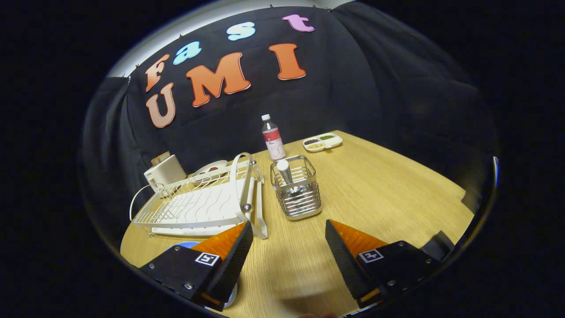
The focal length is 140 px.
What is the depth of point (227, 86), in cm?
61.5
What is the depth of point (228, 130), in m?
0.729
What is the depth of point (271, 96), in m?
0.675
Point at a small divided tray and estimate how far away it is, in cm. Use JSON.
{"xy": [322, 142], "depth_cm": 55.1}
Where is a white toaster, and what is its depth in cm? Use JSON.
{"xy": [164, 172], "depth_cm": 46.2}
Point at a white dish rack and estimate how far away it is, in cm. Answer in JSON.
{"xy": [198, 203], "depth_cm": 36.9}
